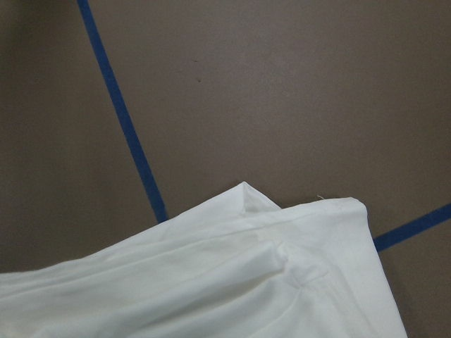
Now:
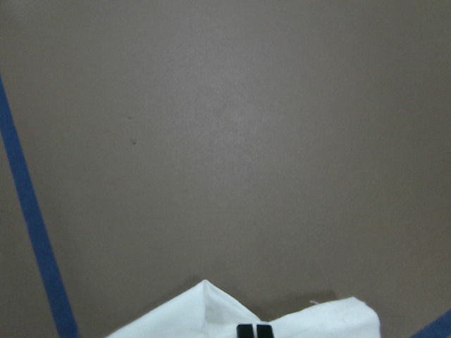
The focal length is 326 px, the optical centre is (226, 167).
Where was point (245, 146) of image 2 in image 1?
[285, 84]
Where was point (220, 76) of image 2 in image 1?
[268, 27]
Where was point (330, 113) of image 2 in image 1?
[358, 59]
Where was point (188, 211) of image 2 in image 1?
[239, 132]
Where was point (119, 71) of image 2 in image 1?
[186, 23]
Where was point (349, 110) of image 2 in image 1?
[374, 56]
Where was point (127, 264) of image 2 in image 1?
[196, 166]
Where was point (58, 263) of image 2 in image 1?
[148, 163]
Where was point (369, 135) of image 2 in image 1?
[389, 77]
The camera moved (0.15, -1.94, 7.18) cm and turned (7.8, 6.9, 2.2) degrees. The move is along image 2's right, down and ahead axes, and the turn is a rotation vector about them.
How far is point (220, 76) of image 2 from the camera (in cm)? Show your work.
Match in image 1: (268, 27)
Lens distortion: small
Corrected for the turn = (268, 27) rotated by (-7.8, -6.9, -2.2) degrees = (223, 77)
Parallax in x = 223 - 220 = 3 px, too small to triangulate
Estimated depth ≈ 25.2 cm
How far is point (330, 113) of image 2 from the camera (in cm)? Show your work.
Match in image 1: (358, 59)
Lens distortion: small
Corrected for the turn = (358, 59) rotated by (-7.8, -6.9, -2.2) degrees = (307, 106)
Parallax in x = 307 - 330 = -23 px
Pixels from centre = 307 - 226 = 81 px
Depth = (focal length × move right - pixels from centre × move ahead) / parallax = (326 × 0.15 - 81 × 7.18) / (-23) = (48.9 - 581.58) / (-23) = -532.68 / (-23) = 23.2 cm
